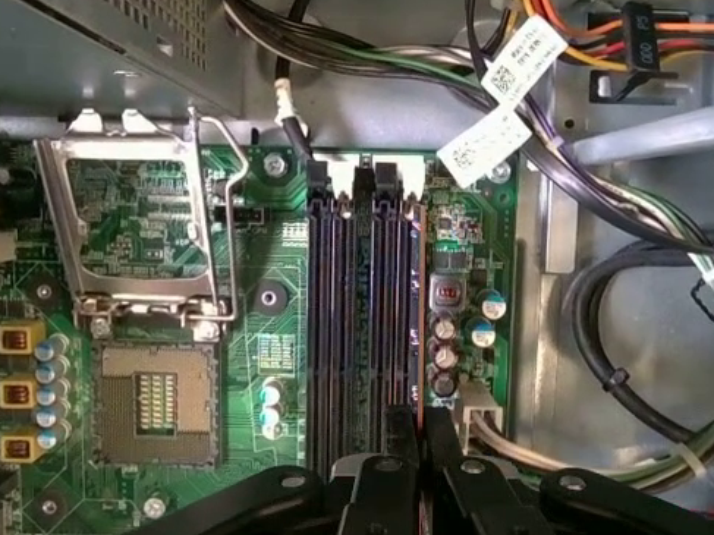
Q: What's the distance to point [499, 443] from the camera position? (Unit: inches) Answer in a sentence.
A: From where the picture was taken, point [499, 443] is about 6.5in away.
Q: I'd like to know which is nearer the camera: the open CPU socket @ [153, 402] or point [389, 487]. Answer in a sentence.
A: Between the open CPU socket @ [153, 402] and point [389, 487], the one more in the foreground is point [389, 487].
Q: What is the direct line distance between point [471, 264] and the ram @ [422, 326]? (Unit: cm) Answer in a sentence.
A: From point [471, 264] to the ram @ [422, 326] it is 2.6cm.
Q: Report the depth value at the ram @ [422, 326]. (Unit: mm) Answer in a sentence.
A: Seen from the camera, the ram @ [422, 326] lies at a depth of 181mm.
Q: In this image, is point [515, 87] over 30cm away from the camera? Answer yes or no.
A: No.
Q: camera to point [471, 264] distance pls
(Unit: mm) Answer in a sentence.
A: The distance from the camera to point [471, 264] is 187mm.
